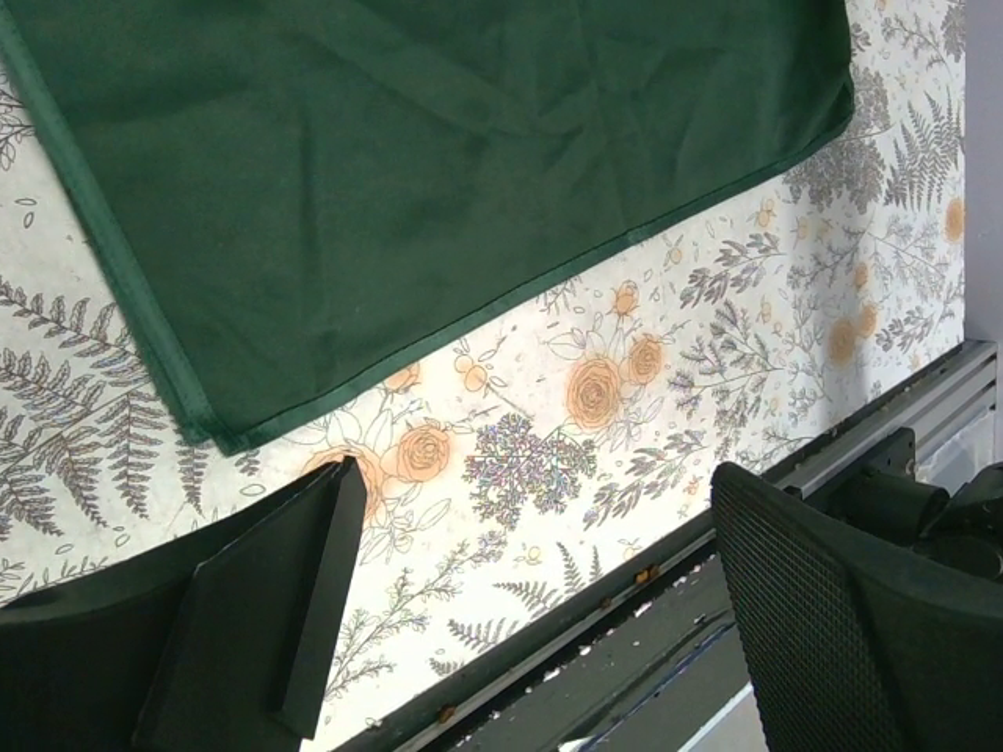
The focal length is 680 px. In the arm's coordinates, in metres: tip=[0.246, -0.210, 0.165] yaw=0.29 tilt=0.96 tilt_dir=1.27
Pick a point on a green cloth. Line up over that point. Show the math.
Green cloth: at (351, 168)
Going straight down, the gripper lands at: (298, 392)
Error right in the picture ≈ 0.024 m
Error up in the picture ≈ 0.089 m
Picture right, in the arm's axes = (cos(yaw), sin(yaw)) = (cos(0.29), sin(0.29)) = (0.958, 0.286)
Picture up, in the arm's axes = (-sin(yaw), cos(yaw)) = (-0.286, 0.958)
Move = error right * picture right + error up * picture up = 0.024 * (0.958, 0.286) + 0.089 * (-0.286, 0.958) = (-0.002, 0.092) m
New position = tip + move = (0.246, -0.210) + (-0.002, 0.092) = (0.244, -0.118) m
Distance to move = sqrt((-0.002)^2 + 0.092^2) = 0.092 m
Lined up to begin with (within 0.02 m)? 0.092 >= 0.02, so no
